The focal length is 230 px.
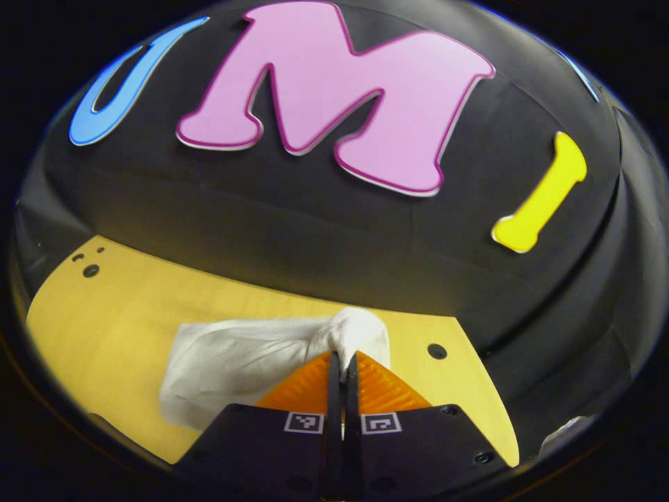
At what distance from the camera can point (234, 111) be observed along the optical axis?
192mm

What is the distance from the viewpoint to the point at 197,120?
0.193 metres

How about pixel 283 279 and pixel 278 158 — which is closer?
pixel 278 158

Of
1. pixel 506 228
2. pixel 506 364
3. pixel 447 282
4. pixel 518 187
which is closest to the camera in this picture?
pixel 518 187

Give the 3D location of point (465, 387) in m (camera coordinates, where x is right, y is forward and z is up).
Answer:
(0.263, 0.315, -0.316)

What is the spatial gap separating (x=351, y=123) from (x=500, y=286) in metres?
0.482

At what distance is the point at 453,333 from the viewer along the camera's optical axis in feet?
1.566

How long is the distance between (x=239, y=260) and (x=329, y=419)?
367 mm

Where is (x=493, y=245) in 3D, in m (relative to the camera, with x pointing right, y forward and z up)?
(0.278, 0.321, 0.013)

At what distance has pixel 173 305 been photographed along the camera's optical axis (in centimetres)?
34.6

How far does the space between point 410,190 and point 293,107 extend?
187 millimetres

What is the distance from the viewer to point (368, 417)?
0.056 meters

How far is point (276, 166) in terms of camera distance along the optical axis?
0.251m

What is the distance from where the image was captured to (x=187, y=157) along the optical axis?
9.10 inches

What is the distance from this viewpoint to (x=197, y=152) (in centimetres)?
22.7

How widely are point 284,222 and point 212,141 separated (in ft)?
0.549

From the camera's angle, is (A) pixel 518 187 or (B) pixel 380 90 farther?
(A) pixel 518 187
